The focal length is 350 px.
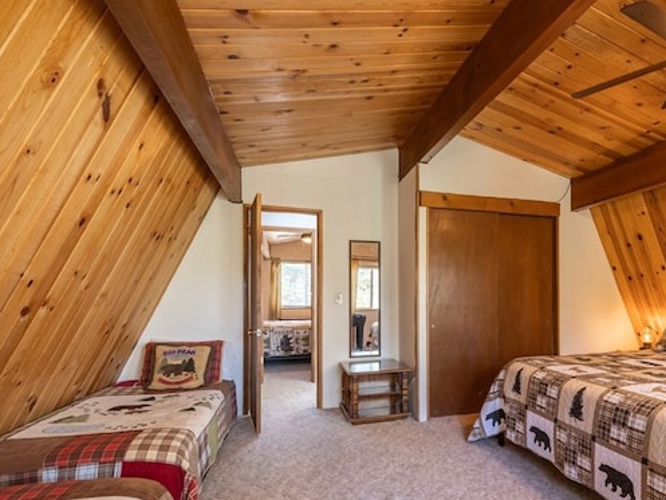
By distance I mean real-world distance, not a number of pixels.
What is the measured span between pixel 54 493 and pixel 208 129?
1846 millimetres

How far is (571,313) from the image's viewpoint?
3695mm

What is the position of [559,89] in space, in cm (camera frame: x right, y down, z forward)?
(163, -115, 250)

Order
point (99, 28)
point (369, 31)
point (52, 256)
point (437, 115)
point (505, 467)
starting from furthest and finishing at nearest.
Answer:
point (437, 115)
point (505, 467)
point (369, 31)
point (52, 256)
point (99, 28)

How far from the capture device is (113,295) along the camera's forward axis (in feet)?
7.74

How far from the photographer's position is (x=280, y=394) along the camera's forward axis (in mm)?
4041

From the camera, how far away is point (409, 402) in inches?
132

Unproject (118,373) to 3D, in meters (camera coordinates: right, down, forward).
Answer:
(-1.90, 1.10, 3.15)

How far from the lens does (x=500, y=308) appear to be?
3532 mm

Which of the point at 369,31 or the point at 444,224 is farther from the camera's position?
the point at 444,224

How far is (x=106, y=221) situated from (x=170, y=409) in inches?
50.3

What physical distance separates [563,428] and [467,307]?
146 cm

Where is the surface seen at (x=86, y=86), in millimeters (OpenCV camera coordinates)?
(-882, -583, 1309)

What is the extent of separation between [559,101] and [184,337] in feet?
12.3

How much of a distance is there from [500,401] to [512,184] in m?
2.19

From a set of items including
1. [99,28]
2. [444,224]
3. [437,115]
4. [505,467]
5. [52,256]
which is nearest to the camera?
[99,28]

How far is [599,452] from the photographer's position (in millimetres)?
1832

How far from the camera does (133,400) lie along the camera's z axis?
2565 millimetres

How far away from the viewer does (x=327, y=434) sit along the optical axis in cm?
292

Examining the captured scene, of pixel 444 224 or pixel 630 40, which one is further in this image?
pixel 444 224

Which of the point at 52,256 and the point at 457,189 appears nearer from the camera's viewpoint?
the point at 52,256

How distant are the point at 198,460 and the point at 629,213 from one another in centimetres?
429

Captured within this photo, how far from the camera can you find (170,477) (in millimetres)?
1694
